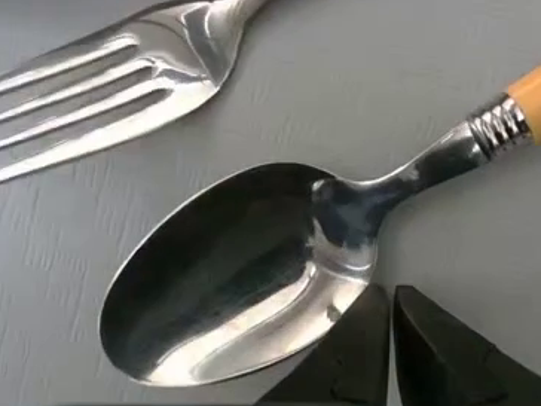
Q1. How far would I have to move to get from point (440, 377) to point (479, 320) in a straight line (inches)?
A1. approx. 2.4 in

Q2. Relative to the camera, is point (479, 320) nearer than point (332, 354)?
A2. no

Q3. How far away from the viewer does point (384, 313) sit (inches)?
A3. approx. 3.4 in

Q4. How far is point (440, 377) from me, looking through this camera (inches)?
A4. approx. 2.5 in

